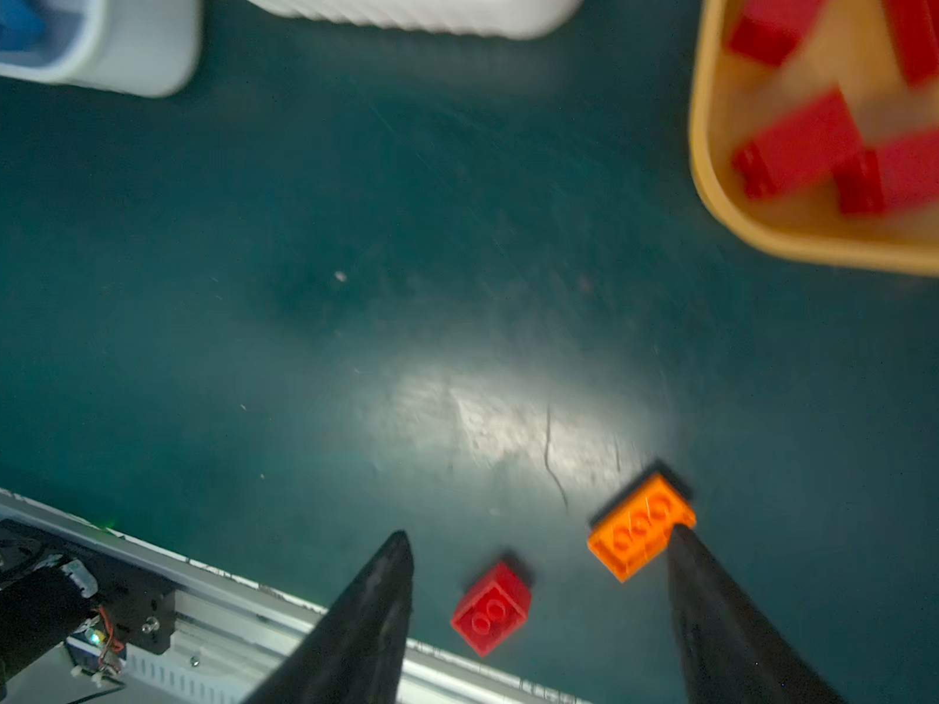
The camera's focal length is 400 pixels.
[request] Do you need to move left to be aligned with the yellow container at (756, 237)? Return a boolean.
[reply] false
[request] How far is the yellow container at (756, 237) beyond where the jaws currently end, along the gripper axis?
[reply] Still 4.0 in.
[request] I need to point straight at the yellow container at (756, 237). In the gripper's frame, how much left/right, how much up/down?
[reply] It's 3.7 in to the right and 2.0 in up in the gripper's frame.
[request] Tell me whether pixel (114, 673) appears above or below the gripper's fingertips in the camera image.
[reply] Pixel (114, 673) appears below the gripper's fingertips in the camera image.
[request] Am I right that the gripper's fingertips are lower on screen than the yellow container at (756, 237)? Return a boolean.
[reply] True.
